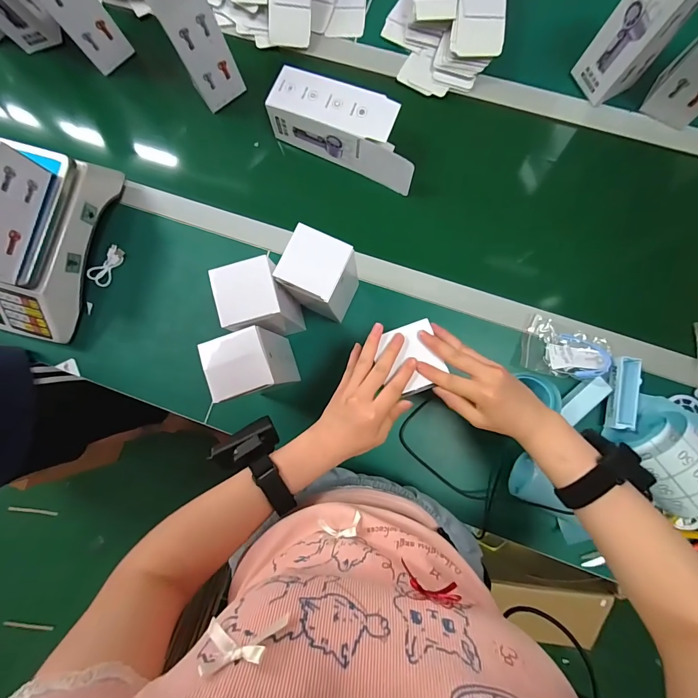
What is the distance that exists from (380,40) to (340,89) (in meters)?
0.171

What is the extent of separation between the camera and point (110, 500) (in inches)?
60.06

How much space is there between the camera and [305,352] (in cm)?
57.7

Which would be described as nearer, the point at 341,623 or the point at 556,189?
the point at 341,623

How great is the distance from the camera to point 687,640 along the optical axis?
247 millimetres

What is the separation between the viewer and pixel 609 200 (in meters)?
0.826

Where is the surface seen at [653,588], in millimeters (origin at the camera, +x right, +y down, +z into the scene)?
(236, 186, 278)

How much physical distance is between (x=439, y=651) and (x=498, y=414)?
8.41 inches

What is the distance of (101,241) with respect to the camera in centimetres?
59.5

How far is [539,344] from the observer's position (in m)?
0.535

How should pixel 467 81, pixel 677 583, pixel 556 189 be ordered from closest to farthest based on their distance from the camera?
pixel 677 583
pixel 467 81
pixel 556 189

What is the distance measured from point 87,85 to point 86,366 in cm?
59.4

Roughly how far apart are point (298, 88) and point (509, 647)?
0.671 meters

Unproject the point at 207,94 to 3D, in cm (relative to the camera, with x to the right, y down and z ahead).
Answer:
(-23.2, -41.8, 58.8)

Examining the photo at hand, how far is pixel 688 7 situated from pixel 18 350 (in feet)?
3.401

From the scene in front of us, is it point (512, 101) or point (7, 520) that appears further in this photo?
point (7, 520)

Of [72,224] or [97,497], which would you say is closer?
[72,224]

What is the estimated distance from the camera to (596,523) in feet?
1.072

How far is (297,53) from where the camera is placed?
0.627m

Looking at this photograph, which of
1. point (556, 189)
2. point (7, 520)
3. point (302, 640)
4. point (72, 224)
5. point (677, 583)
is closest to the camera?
point (302, 640)

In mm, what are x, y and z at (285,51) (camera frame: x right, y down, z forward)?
(-111, -517, 624)

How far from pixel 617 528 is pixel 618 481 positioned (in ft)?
0.131

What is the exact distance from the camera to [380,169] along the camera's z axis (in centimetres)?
56.3
